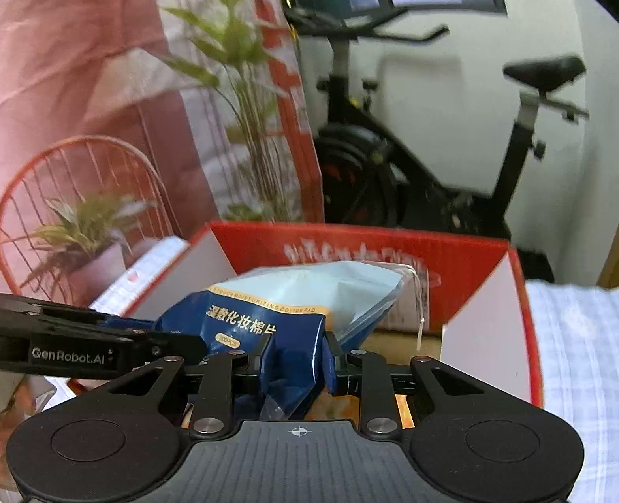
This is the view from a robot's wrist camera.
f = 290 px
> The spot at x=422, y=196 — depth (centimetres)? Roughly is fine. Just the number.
89
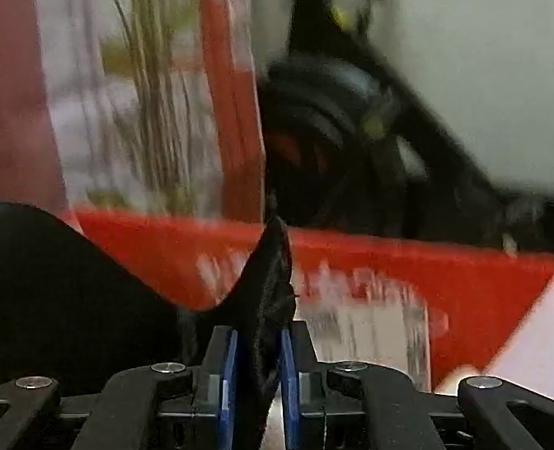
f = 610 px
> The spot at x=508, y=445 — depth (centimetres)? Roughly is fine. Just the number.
7
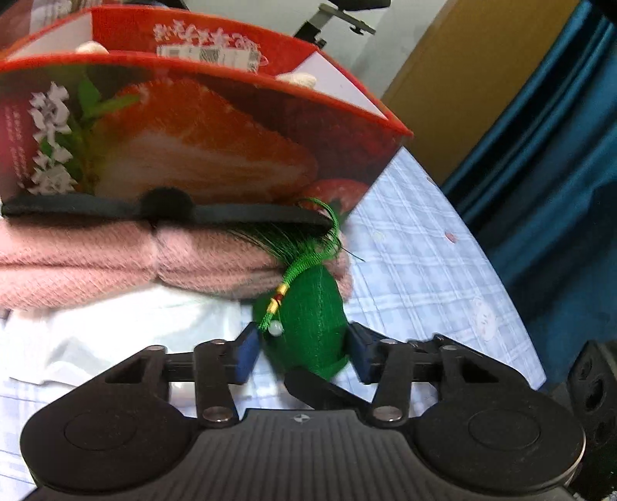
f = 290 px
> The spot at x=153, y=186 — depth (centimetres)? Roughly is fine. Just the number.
17
